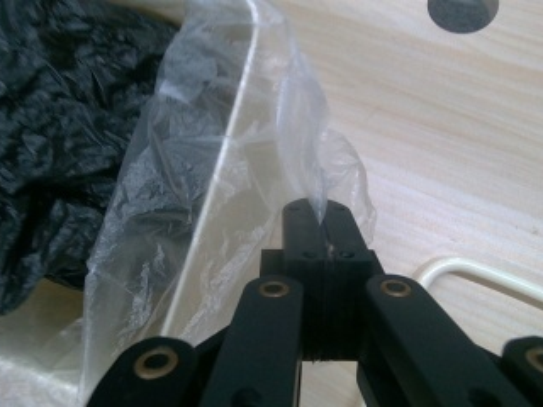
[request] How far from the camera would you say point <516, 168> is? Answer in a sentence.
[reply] Relative to the camera, point <516, 168> sits at a depth of 9.6 in.
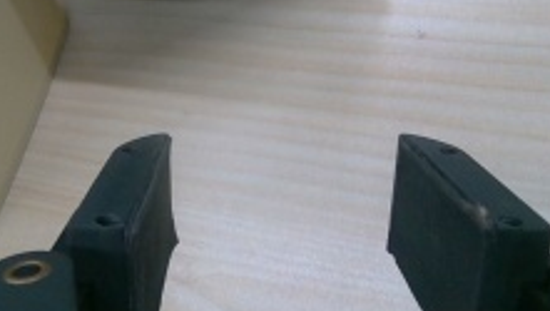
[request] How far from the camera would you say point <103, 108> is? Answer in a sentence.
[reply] Relative to the camera, point <103, 108> sits at a depth of 9.3 in.
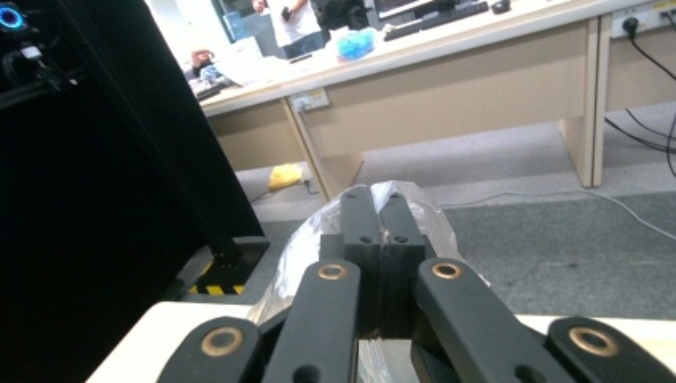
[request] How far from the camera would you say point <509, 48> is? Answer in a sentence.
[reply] Relative to the camera, point <509, 48> sits at a depth of 48.2 in.
